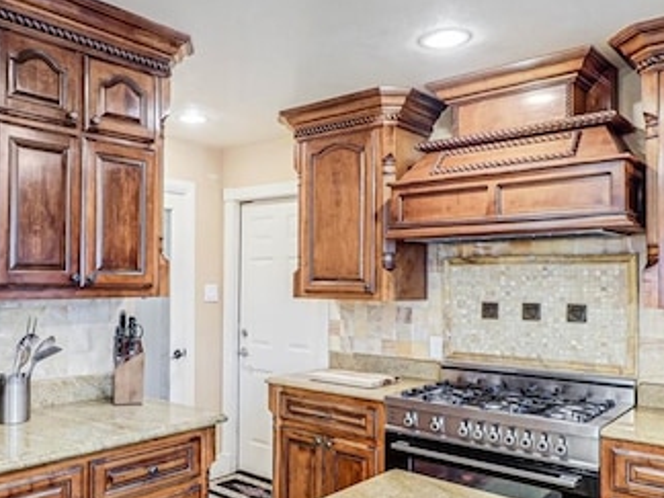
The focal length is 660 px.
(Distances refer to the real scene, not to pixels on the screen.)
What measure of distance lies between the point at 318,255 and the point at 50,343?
1.58 m

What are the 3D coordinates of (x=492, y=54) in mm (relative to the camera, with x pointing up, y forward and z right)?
(828, 3002, 673)

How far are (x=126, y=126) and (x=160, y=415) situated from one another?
1.16 m

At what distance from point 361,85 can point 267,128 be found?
3.26 feet

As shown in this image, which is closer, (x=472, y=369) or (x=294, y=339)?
(x=472, y=369)

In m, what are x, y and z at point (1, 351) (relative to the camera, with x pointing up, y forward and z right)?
(-0.41, 2.49, -1.33)

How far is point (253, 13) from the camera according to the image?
2.49 metres

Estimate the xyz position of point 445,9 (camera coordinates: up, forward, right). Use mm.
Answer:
(856, 2505, 394)

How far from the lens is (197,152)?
457cm

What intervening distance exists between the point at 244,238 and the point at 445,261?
1614 millimetres

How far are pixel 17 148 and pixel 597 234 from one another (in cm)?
244

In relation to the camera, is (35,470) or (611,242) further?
(611,242)

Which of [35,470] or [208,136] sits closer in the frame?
[35,470]

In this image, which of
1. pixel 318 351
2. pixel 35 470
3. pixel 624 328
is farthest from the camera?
pixel 318 351

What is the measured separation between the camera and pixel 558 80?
3062mm

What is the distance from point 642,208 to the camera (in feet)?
9.63

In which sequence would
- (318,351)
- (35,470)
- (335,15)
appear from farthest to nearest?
(318,351)
(335,15)
(35,470)

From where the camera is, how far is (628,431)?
257 cm

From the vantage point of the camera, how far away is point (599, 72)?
3.13 meters

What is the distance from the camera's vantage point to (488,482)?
2.79 m

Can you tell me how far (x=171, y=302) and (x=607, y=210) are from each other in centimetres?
275

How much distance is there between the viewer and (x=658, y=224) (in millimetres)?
2772

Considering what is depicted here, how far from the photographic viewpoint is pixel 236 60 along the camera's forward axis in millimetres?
2994
